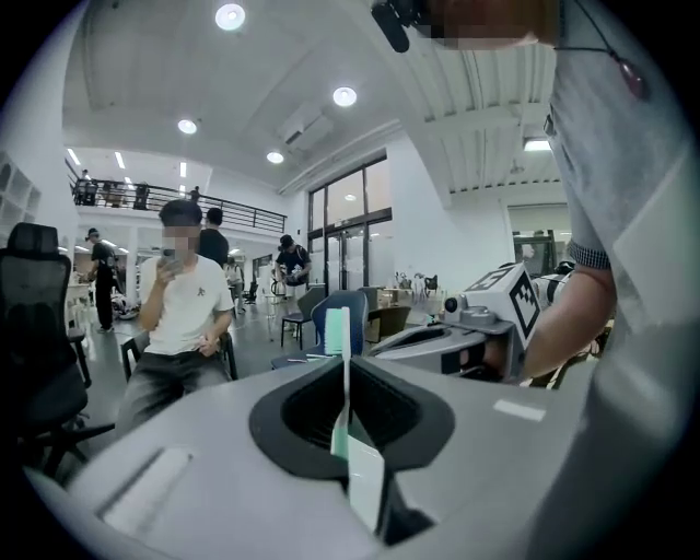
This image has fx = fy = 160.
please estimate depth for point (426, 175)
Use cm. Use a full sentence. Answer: Point (426, 175) has a depth from the camera of 315.6 centimeters.
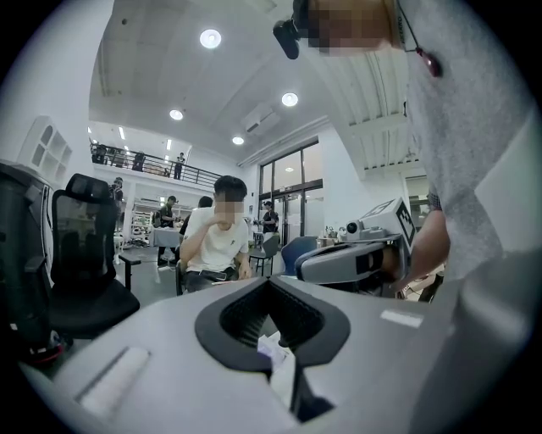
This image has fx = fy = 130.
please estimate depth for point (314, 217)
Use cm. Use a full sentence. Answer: Point (314, 217) has a depth from the camera of 449.2 centimeters.
